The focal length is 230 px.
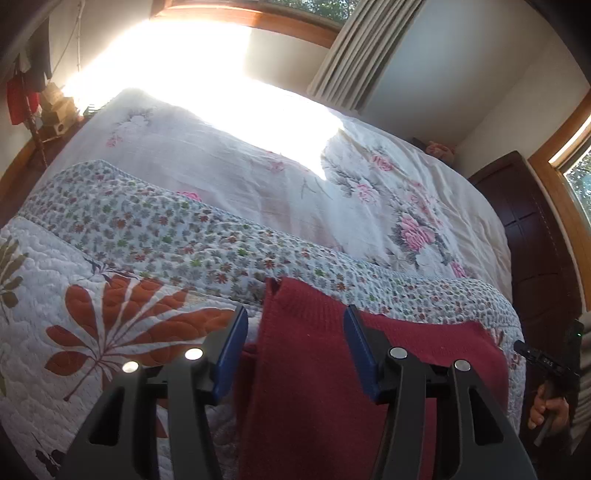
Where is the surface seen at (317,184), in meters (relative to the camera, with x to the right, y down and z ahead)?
(0.062, -0.190, 0.626)

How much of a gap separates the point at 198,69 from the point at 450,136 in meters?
1.844

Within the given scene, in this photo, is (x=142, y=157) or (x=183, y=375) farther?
(x=142, y=157)

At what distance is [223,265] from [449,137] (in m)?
1.976

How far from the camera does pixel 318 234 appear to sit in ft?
1.771

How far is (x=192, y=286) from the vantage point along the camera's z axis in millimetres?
221

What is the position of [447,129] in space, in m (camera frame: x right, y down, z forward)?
(1.195, -0.963, 1.307)

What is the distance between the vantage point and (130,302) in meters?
0.159

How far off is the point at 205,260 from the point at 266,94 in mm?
876

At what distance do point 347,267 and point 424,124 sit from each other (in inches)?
64.95

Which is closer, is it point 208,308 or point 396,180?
point 208,308

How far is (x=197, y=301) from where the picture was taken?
205 millimetres

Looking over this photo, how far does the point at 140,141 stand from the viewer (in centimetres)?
49.6

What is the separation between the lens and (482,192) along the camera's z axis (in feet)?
3.391

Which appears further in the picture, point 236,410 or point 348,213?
point 348,213

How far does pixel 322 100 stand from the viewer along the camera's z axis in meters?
1.236

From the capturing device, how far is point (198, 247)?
0.269 meters
